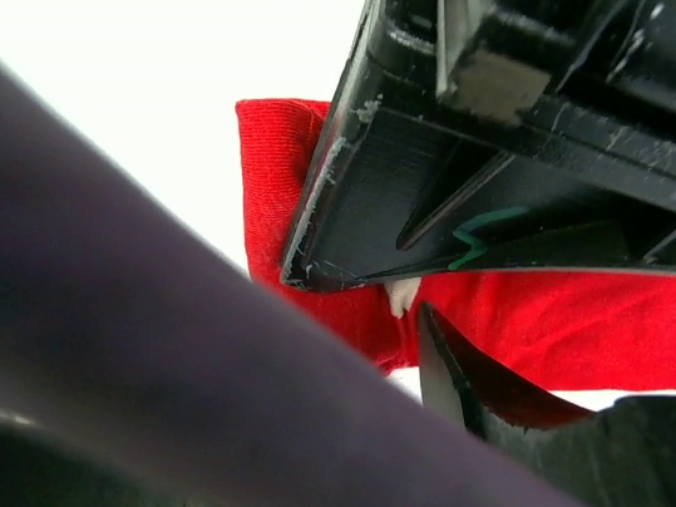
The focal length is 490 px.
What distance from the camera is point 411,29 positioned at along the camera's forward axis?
58 mm

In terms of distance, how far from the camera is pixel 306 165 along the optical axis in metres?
0.13

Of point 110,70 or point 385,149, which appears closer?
point 385,149

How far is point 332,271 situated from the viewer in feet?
0.42

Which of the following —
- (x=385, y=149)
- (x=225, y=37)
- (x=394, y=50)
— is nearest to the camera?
(x=394, y=50)

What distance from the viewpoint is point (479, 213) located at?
0.319 ft

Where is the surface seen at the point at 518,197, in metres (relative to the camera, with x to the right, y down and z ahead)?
(0.034, -0.011, 0.091)

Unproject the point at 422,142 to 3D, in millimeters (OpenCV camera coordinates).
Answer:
(14, -18, 80)

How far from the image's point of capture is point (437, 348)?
10.5 cm

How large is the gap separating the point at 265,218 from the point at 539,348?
0.10m

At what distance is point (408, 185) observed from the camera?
0.09 meters

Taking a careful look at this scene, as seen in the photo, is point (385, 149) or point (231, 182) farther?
point (231, 182)

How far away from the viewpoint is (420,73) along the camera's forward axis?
61mm

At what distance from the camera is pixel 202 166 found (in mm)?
145

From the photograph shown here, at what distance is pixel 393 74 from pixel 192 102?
91 mm

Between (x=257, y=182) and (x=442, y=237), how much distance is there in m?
0.05

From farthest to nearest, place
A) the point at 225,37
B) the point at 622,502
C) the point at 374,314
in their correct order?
the point at 374,314 → the point at 225,37 → the point at 622,502

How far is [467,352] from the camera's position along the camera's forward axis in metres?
0.10

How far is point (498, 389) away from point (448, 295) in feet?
0.25

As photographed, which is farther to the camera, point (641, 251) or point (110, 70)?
point (110, 70)

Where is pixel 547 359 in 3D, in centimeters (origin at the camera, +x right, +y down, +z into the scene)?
(6.9, 3.5, 15.8)

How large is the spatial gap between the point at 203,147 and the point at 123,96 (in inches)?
0.98

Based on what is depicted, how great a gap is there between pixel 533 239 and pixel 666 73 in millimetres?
53
